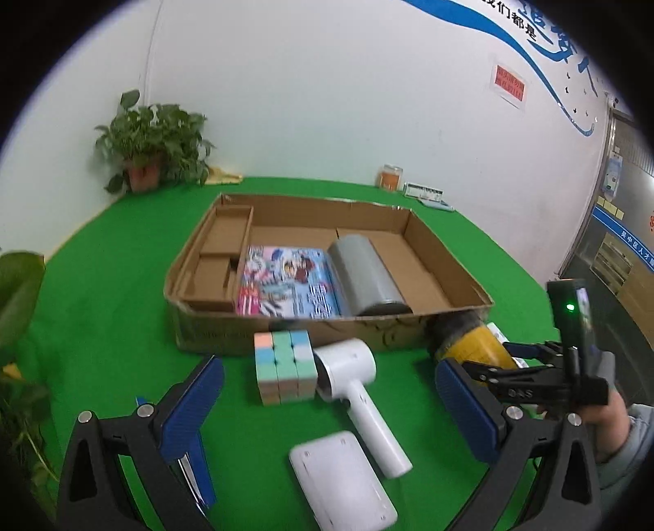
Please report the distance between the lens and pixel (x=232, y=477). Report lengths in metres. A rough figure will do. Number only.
0.16

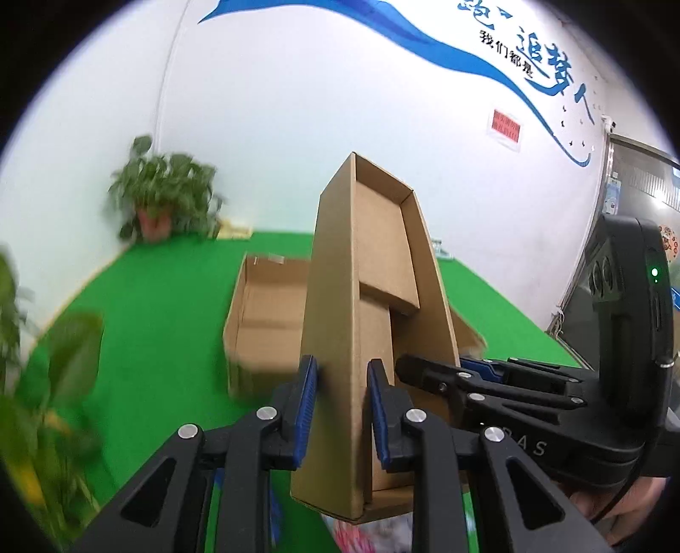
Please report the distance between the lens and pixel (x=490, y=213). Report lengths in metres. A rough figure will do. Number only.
1.19

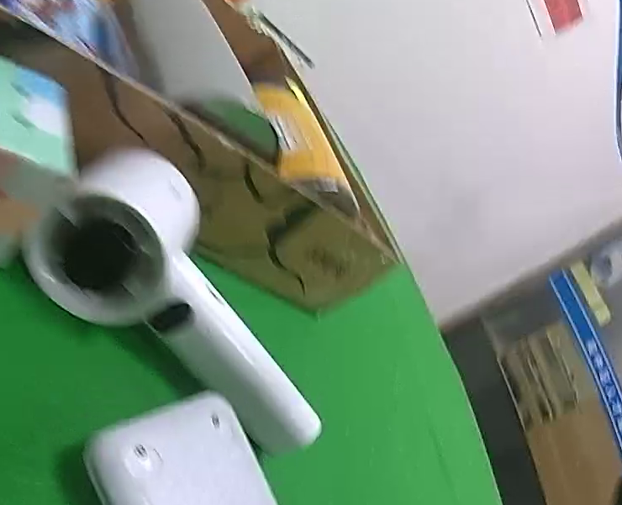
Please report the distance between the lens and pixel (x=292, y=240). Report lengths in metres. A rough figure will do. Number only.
0.30

